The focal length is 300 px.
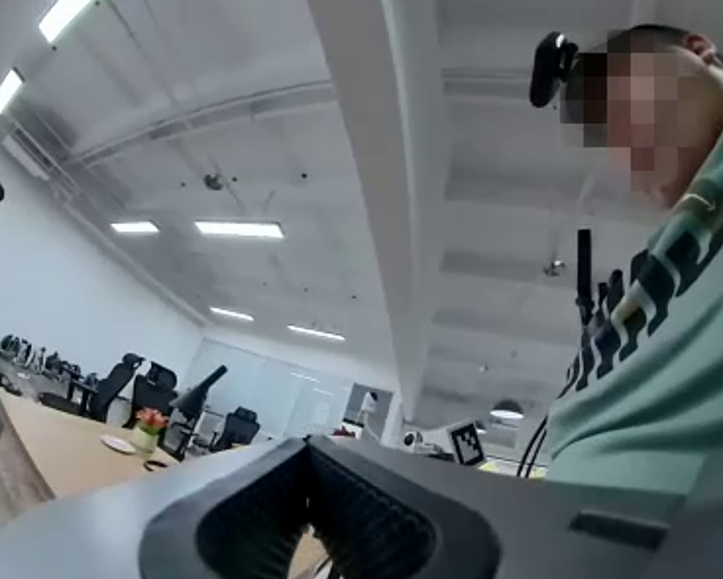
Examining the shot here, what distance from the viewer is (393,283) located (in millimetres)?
1929

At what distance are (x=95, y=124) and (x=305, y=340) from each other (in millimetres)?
5673

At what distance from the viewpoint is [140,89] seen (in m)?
2.168

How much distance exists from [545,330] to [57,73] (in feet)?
25.761

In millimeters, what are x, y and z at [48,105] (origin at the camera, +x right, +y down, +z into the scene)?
(-4148, -2615, 2212)

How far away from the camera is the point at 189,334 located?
673.5 cm

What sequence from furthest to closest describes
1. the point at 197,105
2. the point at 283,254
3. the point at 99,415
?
the point at 283,254 → the point at 197,105 → the point at 99,415

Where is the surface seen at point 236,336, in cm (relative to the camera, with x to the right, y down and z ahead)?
(-298.8, 117.2, 665.4)

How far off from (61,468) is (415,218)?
1.778 m

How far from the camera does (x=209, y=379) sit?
117.7 centimetres

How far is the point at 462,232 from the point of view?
341.2 cm

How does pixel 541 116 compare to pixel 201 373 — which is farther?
pixel 201 373

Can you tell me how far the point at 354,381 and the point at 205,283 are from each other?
169.54 inches

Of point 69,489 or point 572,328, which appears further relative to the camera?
point 572,328

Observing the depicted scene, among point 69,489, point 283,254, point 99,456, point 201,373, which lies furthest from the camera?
point 201,373

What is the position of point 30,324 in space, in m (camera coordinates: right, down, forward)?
(-5.496, 0.652, 3.064)

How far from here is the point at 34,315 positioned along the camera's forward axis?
3.125m

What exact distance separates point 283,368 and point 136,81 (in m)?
5.746

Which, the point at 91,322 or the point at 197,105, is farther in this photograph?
the point at 91,322

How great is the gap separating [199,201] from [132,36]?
2.820m

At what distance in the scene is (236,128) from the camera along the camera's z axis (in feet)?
8.892

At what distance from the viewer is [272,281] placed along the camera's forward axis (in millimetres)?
6013

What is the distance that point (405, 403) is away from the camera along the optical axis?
17.245 feet
